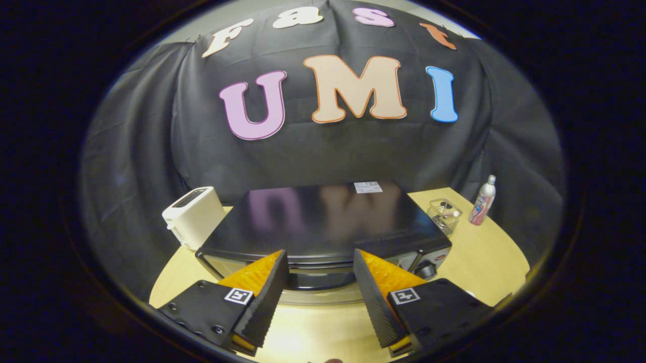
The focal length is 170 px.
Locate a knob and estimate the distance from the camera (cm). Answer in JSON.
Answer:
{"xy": [426, 269], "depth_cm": 14.1}

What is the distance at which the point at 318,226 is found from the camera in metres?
0.198

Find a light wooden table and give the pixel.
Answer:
(484, 262)

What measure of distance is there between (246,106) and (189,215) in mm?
481

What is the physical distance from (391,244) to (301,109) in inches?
21.07

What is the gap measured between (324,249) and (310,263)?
0.023 m

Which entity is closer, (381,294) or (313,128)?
(381,294)

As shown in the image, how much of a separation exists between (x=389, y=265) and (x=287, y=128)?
564 millimetres

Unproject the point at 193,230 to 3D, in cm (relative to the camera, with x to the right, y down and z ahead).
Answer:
(-37.3, 13.7, 33.6)

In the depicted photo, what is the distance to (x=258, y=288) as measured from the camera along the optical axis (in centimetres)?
7.5

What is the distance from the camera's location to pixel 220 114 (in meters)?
0.512

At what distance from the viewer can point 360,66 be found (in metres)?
0.415

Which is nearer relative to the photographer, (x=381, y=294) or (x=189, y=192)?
(x=381, y=294)

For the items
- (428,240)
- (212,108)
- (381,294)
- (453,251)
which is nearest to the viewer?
(381,294)

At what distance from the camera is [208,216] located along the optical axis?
1.317 ft

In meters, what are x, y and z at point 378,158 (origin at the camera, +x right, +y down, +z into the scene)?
(0.191, -0.126, 0.583)

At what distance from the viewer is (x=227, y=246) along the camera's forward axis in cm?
16.3

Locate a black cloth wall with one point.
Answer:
[151, 151]

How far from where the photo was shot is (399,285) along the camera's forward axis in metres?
0.077

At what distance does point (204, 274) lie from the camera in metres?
0.283
